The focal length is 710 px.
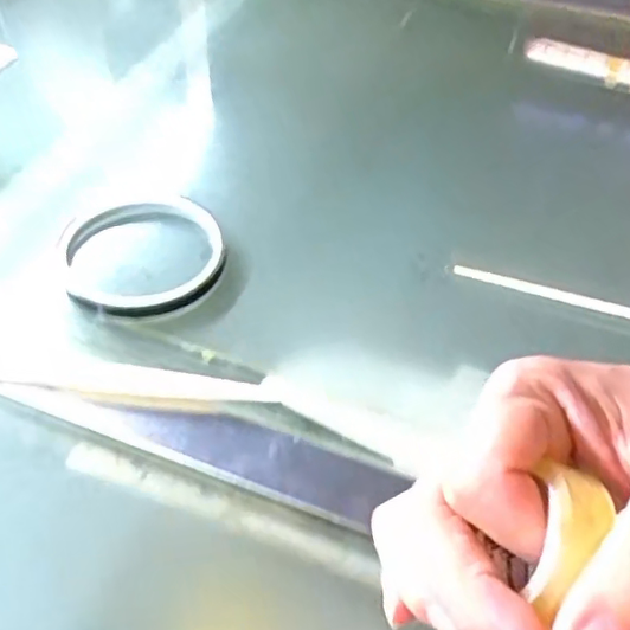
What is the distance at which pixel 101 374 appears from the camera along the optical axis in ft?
1.054

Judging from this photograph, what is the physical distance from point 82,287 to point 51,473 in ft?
0.322

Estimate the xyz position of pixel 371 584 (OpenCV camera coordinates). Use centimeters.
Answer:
(2.1, 10.2, 26.9)

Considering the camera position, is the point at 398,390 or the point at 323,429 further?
the point at 398,390

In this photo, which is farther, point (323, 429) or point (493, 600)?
point (323, 429)

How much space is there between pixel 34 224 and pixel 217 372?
0.147 metres

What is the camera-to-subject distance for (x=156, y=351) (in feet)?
1.116

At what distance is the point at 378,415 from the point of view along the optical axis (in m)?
0.326

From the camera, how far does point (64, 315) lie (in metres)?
0.347

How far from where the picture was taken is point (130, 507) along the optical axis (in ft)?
0.949

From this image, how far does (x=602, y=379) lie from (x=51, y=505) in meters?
0.218

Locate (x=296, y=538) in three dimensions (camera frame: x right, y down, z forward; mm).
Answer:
(-7, 87, 278)

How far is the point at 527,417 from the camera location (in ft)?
0.582

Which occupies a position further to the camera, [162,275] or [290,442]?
[162,275]

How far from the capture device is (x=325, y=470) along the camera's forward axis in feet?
0.956

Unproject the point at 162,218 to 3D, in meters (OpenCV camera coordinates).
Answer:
(-0.083, -0.053, 0.391)

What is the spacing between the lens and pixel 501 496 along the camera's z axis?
0.165 meters

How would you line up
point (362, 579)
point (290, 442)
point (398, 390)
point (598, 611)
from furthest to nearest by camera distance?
point (398, 390) → point (290, 442) → point (362, 579) → point (598, 611)

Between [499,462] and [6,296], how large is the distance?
0.278m

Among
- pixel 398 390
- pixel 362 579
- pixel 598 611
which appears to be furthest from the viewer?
pixel 398 390

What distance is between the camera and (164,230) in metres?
0.388

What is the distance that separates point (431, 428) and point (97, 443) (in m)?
0.145

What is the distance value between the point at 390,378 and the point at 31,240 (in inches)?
8.12
